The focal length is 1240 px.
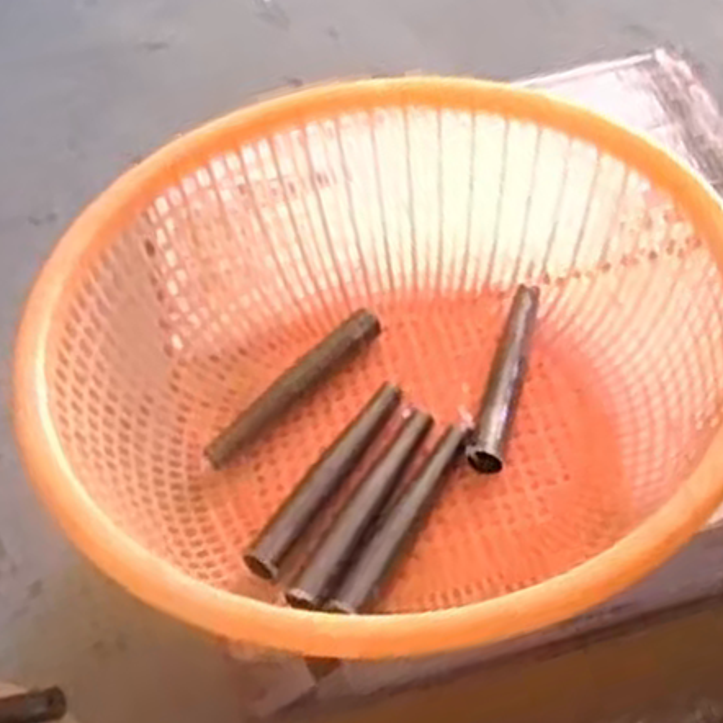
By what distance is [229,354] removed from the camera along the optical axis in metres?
0.84

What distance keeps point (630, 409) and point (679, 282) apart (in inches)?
3.44

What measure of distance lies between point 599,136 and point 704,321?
0.433 feet

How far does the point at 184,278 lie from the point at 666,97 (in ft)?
1.34

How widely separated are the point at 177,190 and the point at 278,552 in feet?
0.82

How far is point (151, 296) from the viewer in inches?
32.04

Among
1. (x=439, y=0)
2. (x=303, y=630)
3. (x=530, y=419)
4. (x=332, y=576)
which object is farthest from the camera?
(x=439, y=0)

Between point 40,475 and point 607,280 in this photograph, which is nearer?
point 40,475

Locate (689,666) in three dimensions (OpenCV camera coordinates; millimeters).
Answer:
(239, 223, 885)

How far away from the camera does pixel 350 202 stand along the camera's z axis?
0.85 metres

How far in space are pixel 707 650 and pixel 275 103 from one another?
0.49m

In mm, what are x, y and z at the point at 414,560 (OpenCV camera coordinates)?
(31, 115, 715)

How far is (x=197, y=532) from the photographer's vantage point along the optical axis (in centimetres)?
73.8

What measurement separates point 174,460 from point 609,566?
0.30m

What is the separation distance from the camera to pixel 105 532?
23.89 inches

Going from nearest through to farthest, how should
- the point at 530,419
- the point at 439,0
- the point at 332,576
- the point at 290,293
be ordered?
the point at 332,576, the point at 530,419, the point at 290,293, the point at 439,0

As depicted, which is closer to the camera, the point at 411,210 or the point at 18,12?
the point at 411,210

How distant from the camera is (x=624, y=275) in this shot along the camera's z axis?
801mm

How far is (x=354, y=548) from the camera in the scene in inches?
28.26

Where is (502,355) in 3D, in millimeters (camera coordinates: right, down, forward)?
(92, -4, 800)

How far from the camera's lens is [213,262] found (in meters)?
0.83

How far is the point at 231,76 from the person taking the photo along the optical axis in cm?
147.2

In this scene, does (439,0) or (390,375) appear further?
(439,0)
